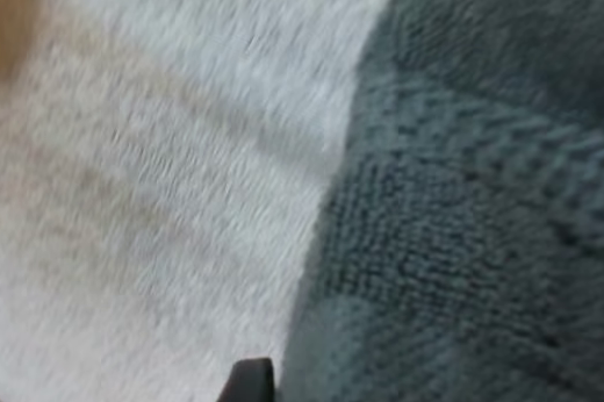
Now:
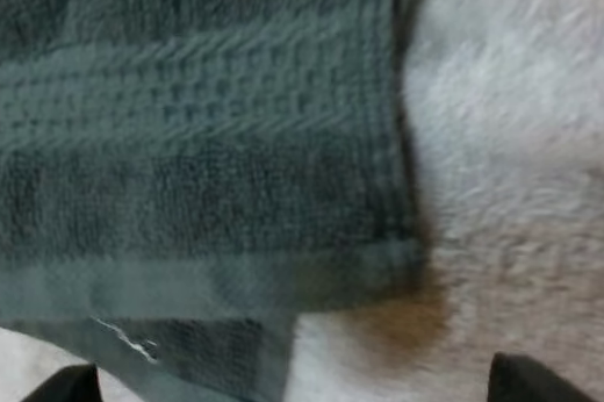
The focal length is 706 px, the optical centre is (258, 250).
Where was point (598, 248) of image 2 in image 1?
out of view
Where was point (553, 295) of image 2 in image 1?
out of view
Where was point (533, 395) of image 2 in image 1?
on the gripper
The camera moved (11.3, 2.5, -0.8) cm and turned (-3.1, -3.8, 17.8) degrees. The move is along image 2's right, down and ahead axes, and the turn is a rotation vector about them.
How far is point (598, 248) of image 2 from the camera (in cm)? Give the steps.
Match in image 1: out of view, so can't triangulate
Estimated depth ≈ 15.3 cm
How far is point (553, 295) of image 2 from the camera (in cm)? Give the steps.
Match in image 1: out of view, so can't triangulate
Estimated depth ≈ 16.0 cm
